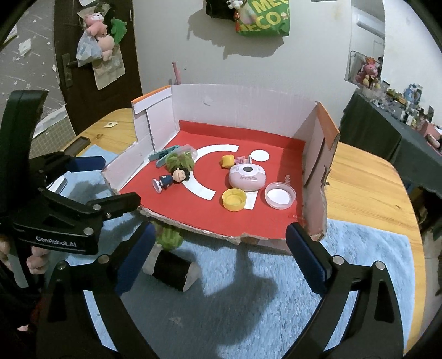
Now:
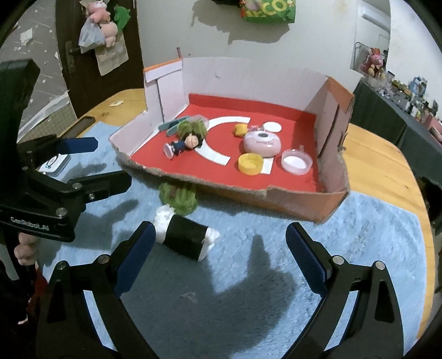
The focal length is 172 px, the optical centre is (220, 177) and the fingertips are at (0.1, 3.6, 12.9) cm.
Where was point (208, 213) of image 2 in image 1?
[192, 248]
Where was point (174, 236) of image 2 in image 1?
[161, 268]
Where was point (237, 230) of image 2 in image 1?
[219, 265]
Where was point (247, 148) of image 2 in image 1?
[231, 183]
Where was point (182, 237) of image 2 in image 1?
[168, 270]
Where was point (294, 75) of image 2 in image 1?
[283, 101]
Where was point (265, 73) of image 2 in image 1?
[253, 100]
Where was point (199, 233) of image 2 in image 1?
[183, 269]
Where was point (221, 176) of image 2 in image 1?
[205, 212]
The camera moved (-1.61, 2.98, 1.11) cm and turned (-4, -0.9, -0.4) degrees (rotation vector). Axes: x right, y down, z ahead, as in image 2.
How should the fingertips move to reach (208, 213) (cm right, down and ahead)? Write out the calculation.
Same point in image 1: (192, 248)
Lens distortion: too large to triangulate
Depth ≈ 17.3 cm
Right of the camera = (x − centre x) × depth ÷ focal length = (208 − 220) × 17.3 ÷ 172 = -1.2 cm
Down from the camera = (y − centre y) × depth ÷ focal length = (213 − 177) × 17.3 ÷ 172 = 3.6 cm
Offset = (right, down, depth) − fingertips = (-1.2, 3.6, 17.3) − (0.1, 3.6, 12.9) = (-1.3, 0.0, 4.4) cm
Is that point where the fingertips would close? no
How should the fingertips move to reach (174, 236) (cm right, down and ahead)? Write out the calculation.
Same point in image 1: (161, 268)
Lens distortion: too large to triangulate
Depth ≈ 13.6 cm
Right of the camera ≈ -3.9 cm
Down from the camera ≈ 5.0 cm
Offset = (right, down, depth) − fingertips = (-3.9, 5.0, 13.6) − (0.1, 3.6, 12.9) = (-4.0, 1.4, 0.7) cm
Is that point where the fingertips would close? maybe
